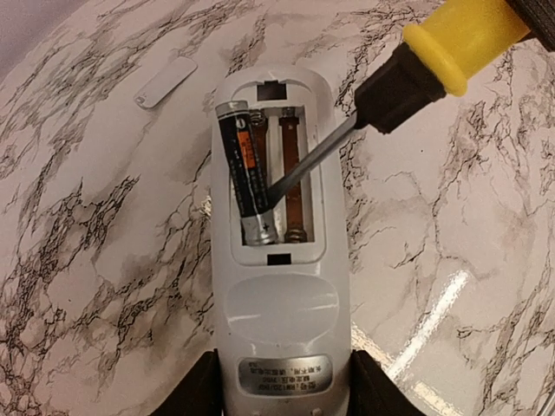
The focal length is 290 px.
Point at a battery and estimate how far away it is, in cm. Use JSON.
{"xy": [234, 114], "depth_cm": 8.3}
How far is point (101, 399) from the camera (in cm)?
15.9
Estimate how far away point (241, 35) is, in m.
0.236
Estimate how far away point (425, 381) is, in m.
0.160
